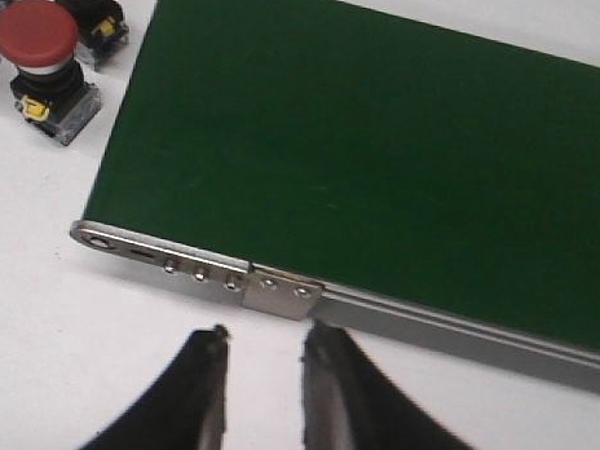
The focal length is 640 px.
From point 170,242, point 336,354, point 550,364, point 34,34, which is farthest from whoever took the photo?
point 550,364

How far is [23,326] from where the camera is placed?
32.5 cm

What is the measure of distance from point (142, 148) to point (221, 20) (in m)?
0.082

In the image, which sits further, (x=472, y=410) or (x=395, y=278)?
(x=395, y=278)

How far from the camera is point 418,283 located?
11.43 inches

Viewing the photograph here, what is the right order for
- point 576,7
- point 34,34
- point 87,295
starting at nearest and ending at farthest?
1. point 34,34
2. point 87,295
3. point 576,7

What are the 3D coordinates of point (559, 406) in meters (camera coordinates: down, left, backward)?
(0.099, -0.141, -0.358)

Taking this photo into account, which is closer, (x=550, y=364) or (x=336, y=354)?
(x=336, y=354)

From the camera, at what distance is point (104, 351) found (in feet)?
1.075

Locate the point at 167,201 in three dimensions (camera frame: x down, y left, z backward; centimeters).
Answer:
(-1.1, 6.0, -28.5)

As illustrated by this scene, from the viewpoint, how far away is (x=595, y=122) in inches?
13.23

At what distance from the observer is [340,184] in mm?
302

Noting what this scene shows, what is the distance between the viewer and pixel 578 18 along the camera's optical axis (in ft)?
1.484

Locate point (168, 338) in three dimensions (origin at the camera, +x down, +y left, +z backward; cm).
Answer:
(6.0, 7.0, -33.6)

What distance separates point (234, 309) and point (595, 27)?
31.7cm

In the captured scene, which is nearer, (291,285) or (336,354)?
(336,354)

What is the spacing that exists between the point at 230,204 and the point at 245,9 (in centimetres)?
10.9

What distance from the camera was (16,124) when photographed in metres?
0.362

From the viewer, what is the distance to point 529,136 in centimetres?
32.7

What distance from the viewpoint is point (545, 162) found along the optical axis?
32.3 centimetres

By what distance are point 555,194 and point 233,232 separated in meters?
0.158

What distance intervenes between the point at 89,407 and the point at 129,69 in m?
0.335

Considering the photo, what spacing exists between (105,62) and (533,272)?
271 millimetres
